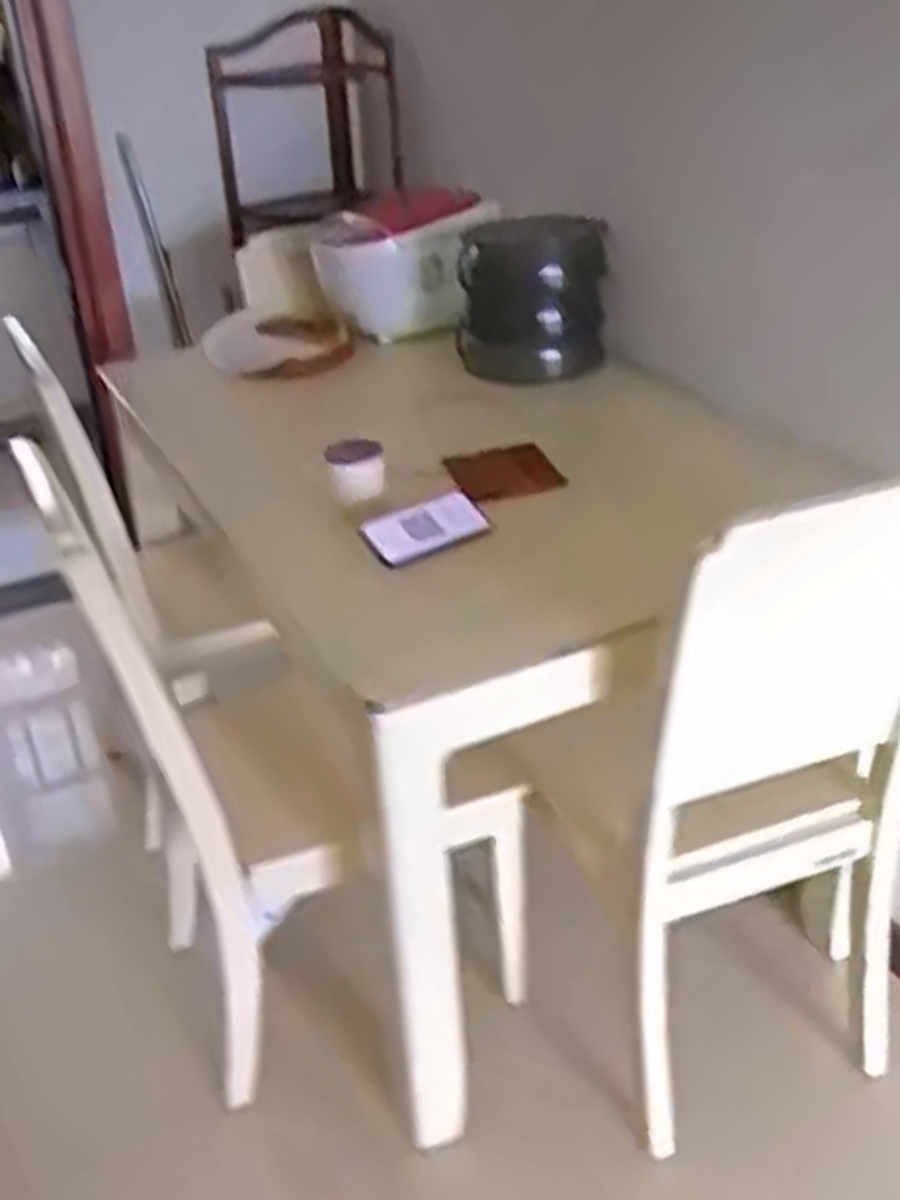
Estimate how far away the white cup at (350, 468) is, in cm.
158.3
